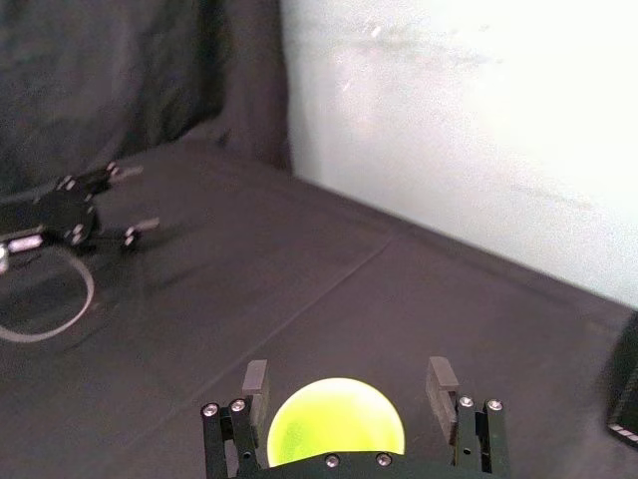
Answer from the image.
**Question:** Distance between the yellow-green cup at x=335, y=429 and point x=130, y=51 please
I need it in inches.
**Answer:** 29.9

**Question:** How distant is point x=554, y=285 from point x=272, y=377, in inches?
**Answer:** 11.9

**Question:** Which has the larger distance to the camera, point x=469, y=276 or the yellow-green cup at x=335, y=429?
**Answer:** point x=469, y=276

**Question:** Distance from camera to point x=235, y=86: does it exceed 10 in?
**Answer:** Yes

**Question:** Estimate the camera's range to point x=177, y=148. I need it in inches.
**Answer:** 32.1

